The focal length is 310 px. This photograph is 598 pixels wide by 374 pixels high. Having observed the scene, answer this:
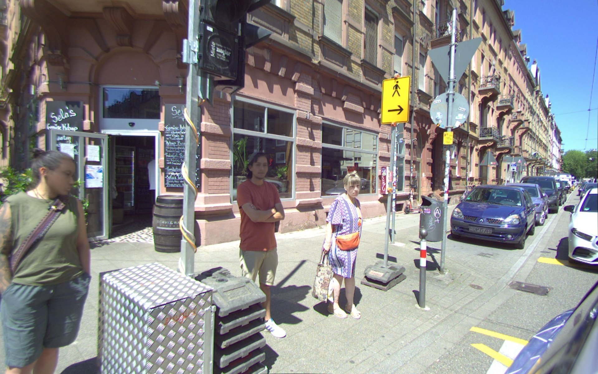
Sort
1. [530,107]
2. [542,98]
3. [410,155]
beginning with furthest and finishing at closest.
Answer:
[542,98] → [530,107] → [410,155]

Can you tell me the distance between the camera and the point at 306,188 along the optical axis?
27.6ft

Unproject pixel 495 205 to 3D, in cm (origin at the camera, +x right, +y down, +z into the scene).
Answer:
(485, 51, 750)

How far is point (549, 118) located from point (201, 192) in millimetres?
69378

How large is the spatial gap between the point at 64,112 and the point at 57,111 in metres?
0.16

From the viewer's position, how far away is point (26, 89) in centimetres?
616

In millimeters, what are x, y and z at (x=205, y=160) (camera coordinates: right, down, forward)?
(-1784, -434, 6181)

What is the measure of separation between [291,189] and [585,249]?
595 centimetres

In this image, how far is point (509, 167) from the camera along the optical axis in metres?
29.4

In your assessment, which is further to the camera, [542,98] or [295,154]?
[542,98]

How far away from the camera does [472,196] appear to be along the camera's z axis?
8109 millimetres

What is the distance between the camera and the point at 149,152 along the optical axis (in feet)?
20.8

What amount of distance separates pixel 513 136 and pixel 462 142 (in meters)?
12.9

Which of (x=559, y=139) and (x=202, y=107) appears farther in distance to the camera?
(x=559, y=139)

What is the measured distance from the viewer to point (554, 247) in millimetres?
7348

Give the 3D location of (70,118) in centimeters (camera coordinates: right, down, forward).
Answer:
(-434, -121, 599)

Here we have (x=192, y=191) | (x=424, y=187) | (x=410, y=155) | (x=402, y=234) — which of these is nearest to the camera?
(x=192, y=191)

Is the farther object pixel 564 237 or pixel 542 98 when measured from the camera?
pixel 542 98

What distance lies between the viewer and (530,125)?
3689 cm

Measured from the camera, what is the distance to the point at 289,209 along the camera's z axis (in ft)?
25.9

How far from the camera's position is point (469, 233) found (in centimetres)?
740

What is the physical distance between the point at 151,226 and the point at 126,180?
486 centimetres

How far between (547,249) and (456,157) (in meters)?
11.6
